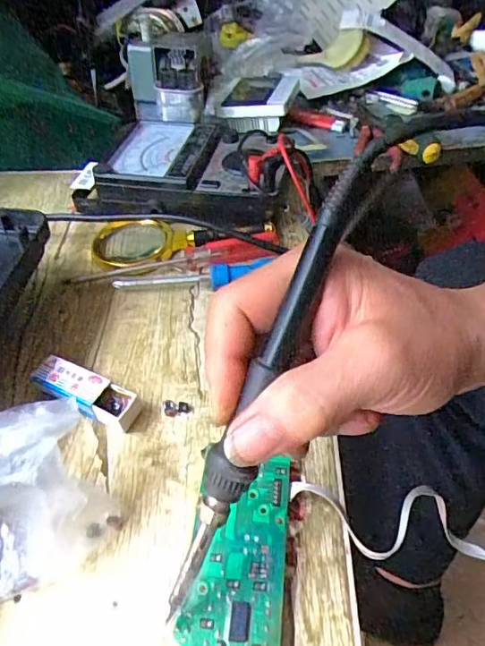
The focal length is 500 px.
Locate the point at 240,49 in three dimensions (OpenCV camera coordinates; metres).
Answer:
(-0.003, -0.360, 0.664)

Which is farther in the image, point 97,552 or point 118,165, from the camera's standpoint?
point 118,165

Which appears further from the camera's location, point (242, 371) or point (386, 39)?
point (386, 39)

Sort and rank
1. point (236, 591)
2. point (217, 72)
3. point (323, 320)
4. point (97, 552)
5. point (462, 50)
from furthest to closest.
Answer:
point (462, 50) → point (217, 72) → point (97, 552) → point (236, 591) → point (323, 320)

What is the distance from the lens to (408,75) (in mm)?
685

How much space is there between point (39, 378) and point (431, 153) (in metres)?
0.443

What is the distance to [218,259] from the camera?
1.332 ft

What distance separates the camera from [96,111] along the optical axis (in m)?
0.615

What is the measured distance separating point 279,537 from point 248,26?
633mm

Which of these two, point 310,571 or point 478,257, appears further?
point 478,257

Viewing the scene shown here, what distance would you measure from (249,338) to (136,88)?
0.582 meters

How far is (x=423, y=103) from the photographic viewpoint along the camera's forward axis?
26.24 inches

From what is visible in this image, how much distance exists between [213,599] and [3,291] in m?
0.236

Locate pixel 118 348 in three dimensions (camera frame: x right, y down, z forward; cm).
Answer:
(-8.6, 1.8, 35.1)

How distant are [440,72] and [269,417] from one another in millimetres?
692

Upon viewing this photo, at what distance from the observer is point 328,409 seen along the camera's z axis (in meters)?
0.179

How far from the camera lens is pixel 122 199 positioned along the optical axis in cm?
44.7

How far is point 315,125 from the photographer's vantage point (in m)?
0.623

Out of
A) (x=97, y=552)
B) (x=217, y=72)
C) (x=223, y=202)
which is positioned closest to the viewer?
(x=97, y=552)

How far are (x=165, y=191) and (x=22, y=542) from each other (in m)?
0.292

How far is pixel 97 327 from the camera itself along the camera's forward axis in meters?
0.369

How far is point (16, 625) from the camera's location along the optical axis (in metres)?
0.235

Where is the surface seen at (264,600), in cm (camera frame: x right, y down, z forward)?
(1.0, 12.6, 22.9)
